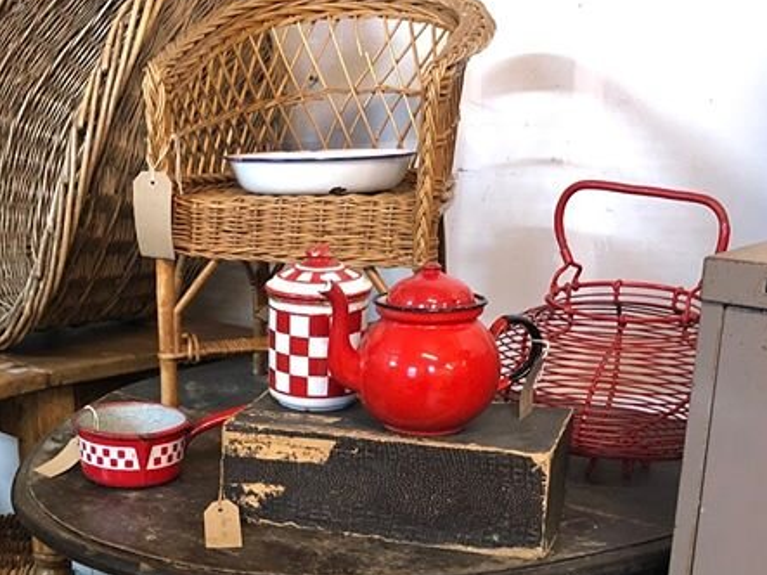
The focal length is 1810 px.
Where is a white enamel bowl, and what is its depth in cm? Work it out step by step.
Location: (321, 172)
Opposite edges: (234, 174), (409, 167)
Size in pixels = √((409 - 234)² + (174 - 167)²) = 175 px
Physical size ≈ 22.0 cm
Depth = focal length × physical size / size in pixels = 1810 × 22.0 / 175 = 227.5 cm
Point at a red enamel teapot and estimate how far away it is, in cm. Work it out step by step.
Location: (425, 354)
Opposite edges: (328, 350), (537, 359)
Size in pixels = √((537 - 328)² + (359 - 350)²) = 209 px
Physical size ≈ 22.3 cm
Depth = focal length × physical size / size in pixels = 1810 × 22.3 / 209 = 193.1 cm
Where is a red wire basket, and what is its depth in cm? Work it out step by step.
Location: (620, 347)
Opposite edges: (620, 458), (624, 184)
Size in pixels = √((624 - 620)² + (458 - 184)²) = 274 px
Physical size ≈ 32.6 cm
Depth = focal length × physical size / size in pixels = 1810 × 32.6 / 274 = 215.4 cm
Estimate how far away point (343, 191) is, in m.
2.277
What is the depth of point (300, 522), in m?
2.025
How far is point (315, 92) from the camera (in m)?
2.706
